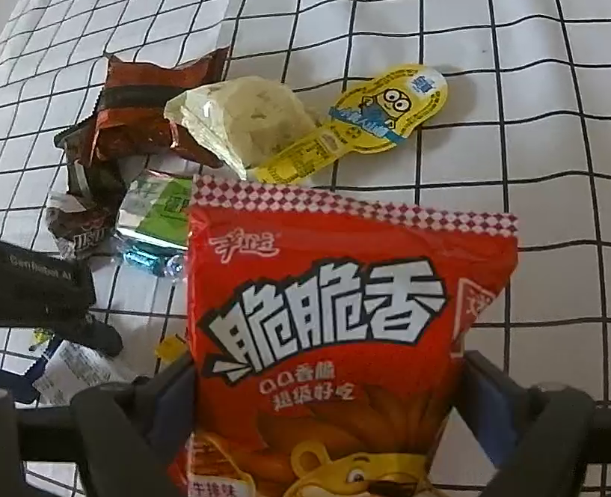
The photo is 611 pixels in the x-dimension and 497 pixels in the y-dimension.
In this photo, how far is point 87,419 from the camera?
0.083 meters

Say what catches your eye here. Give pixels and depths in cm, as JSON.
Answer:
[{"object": "cartoon lion", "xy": [349, 477], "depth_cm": 12.0}]

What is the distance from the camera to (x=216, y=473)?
0.124 m

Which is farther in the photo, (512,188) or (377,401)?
(512,188)

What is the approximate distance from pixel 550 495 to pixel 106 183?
0.348 metres

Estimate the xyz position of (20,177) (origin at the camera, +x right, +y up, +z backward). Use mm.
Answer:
(-242, 58, -426)

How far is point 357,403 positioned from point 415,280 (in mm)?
30

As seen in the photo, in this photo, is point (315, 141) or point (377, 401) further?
point (315, 141)

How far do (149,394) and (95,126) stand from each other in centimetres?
29.6

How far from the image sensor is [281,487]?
123 mm

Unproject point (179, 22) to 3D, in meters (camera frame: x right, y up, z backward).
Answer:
(-0.106, 0.186, -0.428)

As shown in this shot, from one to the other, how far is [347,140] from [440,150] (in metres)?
0.052

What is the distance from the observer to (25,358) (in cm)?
34.5

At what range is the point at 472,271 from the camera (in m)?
0.119

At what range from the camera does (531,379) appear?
0.232 m

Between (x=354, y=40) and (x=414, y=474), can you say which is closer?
(x=414, y=474)

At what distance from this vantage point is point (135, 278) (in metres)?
0.336

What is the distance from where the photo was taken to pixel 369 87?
0.315 m
